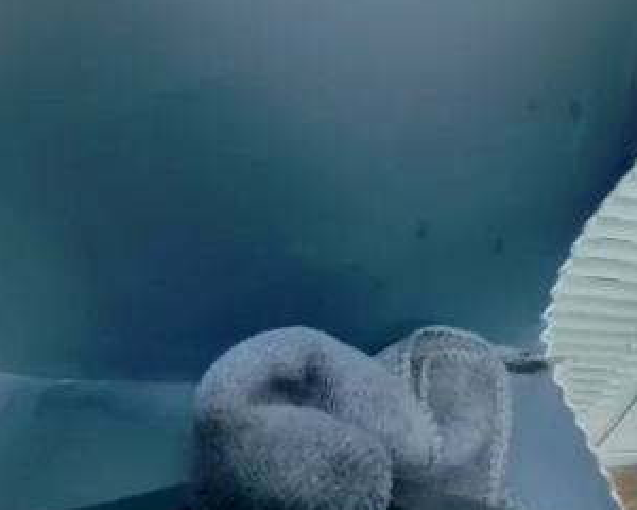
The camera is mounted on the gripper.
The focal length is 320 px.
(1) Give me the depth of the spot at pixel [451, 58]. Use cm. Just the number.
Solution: 7.1
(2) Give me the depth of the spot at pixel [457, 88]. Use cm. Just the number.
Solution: 7.5
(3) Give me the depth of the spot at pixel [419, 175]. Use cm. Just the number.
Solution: 8.6
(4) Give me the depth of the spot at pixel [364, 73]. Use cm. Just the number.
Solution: 7.4
